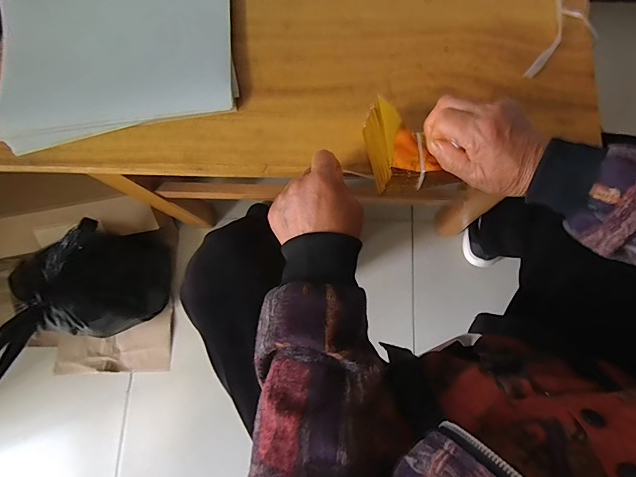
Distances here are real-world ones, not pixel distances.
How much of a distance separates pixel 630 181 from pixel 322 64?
0.31 meters

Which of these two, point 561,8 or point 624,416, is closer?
point 624,416

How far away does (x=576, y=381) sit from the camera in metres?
0.30

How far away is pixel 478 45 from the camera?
0.40m

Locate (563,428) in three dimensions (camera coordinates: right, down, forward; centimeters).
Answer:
(13.7, 10.5, 20.2)

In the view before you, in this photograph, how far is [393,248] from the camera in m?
0.95

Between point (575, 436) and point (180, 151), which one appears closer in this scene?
point (575, 436)

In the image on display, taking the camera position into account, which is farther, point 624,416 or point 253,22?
point 253,22

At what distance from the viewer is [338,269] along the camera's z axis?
305 mm

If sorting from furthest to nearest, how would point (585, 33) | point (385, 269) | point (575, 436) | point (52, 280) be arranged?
point (385, 269)
point (52, 280)
point (585, 33)
point (575, 436)

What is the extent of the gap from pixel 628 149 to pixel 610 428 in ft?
0.67

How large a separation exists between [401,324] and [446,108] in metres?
0.71

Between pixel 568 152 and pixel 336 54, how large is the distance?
0.855 ft

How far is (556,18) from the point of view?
0.39 m

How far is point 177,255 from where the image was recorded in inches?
33.93

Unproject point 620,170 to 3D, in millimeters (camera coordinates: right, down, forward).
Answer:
(229, -52, 266)

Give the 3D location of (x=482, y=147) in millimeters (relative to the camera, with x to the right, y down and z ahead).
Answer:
(137, -75, 300)

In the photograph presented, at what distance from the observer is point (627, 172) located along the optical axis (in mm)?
264

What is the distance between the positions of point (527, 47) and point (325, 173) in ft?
0.93

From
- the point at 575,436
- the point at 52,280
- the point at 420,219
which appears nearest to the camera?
the point at 575,436

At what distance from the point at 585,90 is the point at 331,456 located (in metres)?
0.42

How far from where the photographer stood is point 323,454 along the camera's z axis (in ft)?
0.83

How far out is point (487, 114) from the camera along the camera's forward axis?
297 mm
